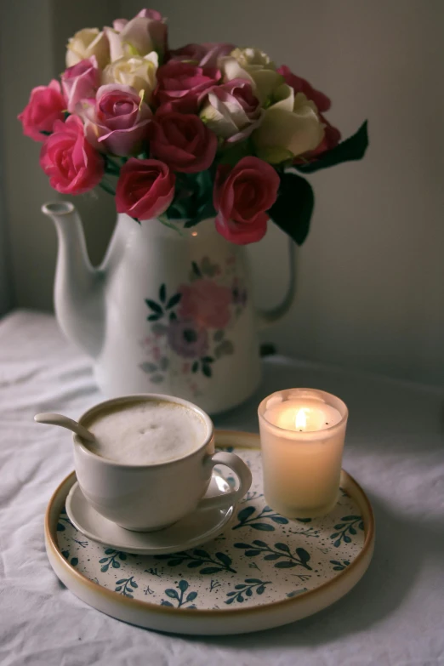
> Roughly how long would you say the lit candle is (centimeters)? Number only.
9.1
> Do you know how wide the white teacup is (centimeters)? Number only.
8.8
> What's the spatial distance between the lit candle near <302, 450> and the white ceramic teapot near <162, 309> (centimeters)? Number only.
17.8
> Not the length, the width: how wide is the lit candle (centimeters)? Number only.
5.6
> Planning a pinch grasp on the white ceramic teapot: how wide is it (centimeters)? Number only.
21.6
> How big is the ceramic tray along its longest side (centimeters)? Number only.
20.6
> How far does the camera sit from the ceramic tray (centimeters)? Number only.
72.1
